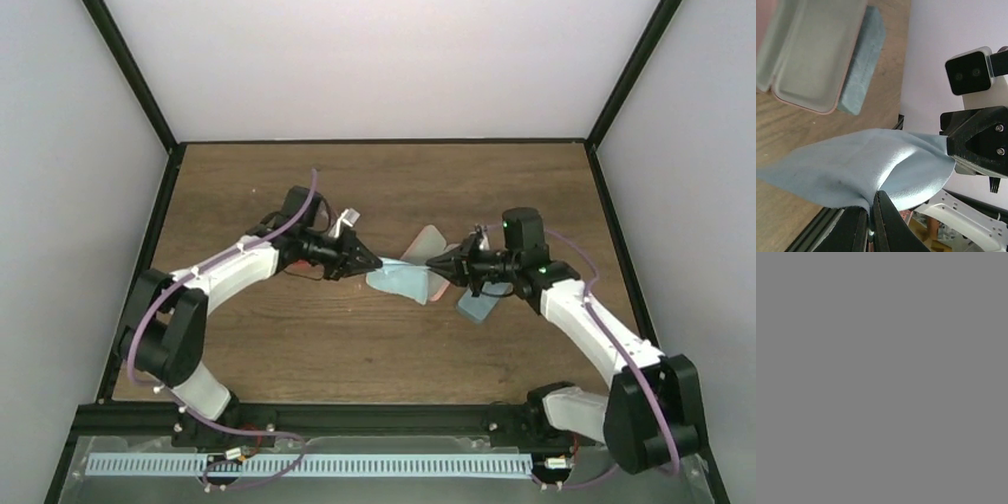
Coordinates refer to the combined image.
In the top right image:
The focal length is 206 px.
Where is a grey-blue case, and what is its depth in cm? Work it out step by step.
Position in the image: (864, 63)
Endpoints: (848, 112), (879, 11)
Apparent size = √((879 − 848)² + (112 − 11)²) = 106 px
True size ≈ 16.6 cm
Distance = focal length × true size / apparent size = 206 × 16.6 / 106 = 32.3 cm
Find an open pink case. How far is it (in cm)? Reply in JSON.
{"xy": [799, 52], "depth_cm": 22.1}
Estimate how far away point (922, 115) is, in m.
0.713
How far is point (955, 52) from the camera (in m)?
0.594
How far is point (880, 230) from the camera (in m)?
0.061
